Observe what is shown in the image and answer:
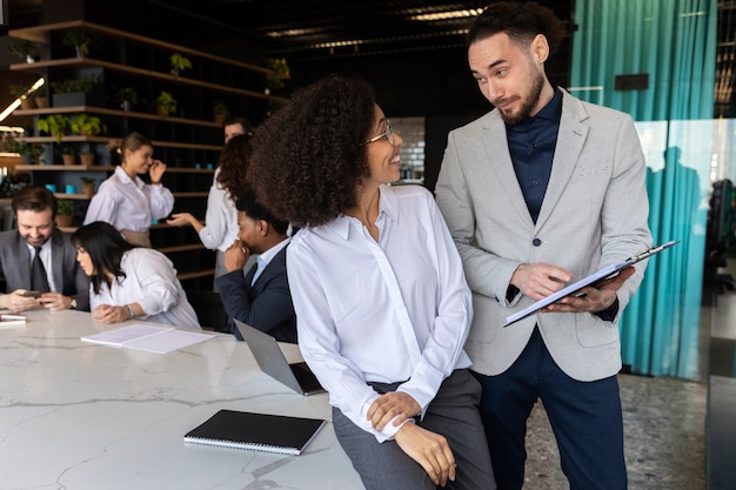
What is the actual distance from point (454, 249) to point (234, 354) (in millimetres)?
995

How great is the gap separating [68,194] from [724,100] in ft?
18.0

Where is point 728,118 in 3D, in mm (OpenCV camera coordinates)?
(2454, -865, 4277)

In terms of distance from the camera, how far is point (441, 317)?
4.90ft

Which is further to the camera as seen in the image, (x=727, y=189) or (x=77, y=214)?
(x=77, y=214)

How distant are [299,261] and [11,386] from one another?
1.05m

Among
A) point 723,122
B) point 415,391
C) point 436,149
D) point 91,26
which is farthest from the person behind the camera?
point 436,149

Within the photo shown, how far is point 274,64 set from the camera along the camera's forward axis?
841 cm

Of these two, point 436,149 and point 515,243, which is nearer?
point 515,243

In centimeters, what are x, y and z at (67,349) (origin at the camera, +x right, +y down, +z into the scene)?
(-108, 38, 226)

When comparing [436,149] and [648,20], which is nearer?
[648,20]

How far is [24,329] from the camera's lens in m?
2.59

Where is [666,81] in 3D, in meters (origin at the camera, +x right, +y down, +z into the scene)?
(2.06, -1.13, 4.34)

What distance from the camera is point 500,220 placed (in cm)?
166

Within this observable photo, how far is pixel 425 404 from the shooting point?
53.1 inches

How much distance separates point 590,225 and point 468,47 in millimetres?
567

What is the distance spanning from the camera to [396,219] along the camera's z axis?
1.51m

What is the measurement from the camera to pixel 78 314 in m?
2.89

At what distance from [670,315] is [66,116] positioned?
5.45 metres

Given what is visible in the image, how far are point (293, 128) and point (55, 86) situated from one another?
5314 millimetres

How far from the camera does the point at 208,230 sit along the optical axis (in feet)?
13.4

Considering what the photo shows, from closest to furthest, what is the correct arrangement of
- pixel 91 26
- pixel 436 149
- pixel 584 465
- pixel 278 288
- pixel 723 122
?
pixel 584 465 → pixel 278 288 → pixel 723 122 → pixel 91 26 → pixel 436 149

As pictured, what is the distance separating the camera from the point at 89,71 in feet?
19.7
